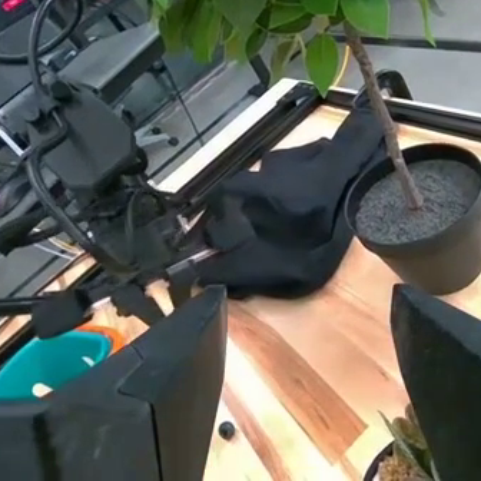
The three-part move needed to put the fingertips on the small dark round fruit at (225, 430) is 2.1 inches to the left, 11.1 inches down and 9.7 inches forward.
